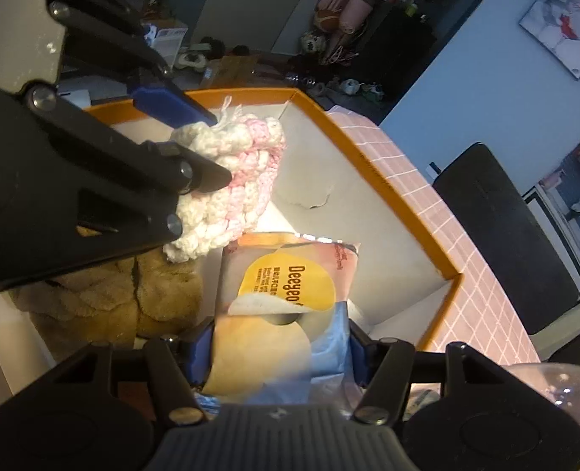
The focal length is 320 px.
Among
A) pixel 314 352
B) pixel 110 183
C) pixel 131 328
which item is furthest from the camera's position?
pixel 131 328

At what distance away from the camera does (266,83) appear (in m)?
2.114

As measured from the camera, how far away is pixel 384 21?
84.98 inches

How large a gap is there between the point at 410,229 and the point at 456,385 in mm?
185

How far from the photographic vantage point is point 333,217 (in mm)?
276

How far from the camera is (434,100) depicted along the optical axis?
160.7cm

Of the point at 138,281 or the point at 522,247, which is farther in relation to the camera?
the point at 522,247

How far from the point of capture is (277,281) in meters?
0.129

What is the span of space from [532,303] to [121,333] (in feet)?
2.271

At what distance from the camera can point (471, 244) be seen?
0.523m

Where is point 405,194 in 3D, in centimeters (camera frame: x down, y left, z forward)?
(-6.8, -18.8, 48.9)

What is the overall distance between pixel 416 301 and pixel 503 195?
0.448 m

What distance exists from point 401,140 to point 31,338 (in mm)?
2025

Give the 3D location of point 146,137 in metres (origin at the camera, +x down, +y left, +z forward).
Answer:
(-0.065, 0.094, 0.187)

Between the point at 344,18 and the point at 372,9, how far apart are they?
27.7 centimetres

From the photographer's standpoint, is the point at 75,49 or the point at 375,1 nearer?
the point at 75,49

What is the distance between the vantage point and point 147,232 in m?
0.083

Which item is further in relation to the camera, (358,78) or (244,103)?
(358,78)

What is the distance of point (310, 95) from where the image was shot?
233.8 centimetres

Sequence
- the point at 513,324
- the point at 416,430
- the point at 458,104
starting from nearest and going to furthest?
the point at 416,430
the point at 513,324
the point at 458,104

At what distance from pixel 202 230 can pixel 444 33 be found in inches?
158.78

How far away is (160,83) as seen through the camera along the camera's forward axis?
0.114 m

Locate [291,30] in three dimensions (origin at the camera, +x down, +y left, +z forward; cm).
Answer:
(-168.5, -2.5, 221.2)
